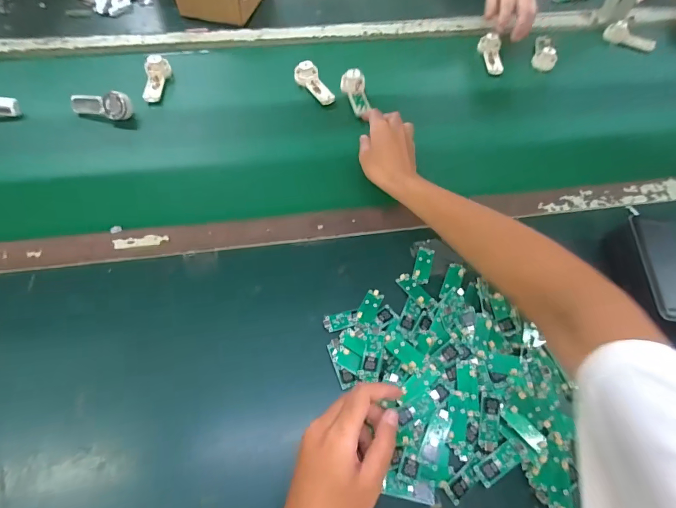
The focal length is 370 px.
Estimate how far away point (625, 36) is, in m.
0.707
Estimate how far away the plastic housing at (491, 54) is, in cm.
67.2
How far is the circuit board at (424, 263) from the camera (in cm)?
44.9
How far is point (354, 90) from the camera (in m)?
0.581
